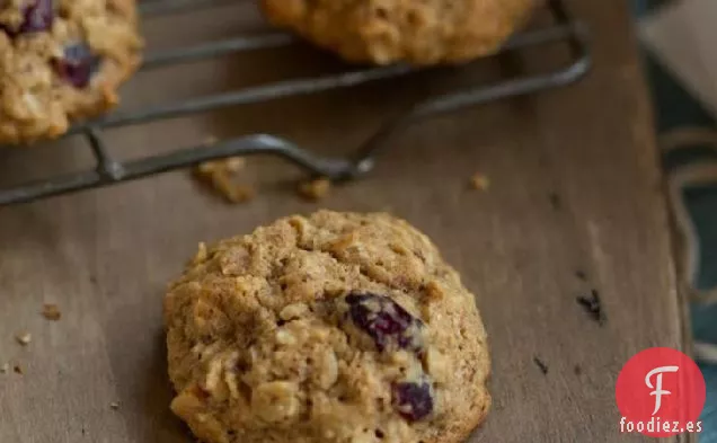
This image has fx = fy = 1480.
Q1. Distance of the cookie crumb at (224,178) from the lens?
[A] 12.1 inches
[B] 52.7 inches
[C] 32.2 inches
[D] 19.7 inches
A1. A

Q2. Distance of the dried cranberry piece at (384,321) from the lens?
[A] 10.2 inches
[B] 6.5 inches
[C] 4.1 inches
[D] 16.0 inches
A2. A

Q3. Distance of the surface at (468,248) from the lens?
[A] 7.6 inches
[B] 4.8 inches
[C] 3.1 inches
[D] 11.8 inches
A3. D

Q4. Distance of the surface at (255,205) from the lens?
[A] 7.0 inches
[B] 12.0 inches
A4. B

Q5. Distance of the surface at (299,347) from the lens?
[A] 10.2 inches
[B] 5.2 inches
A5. A

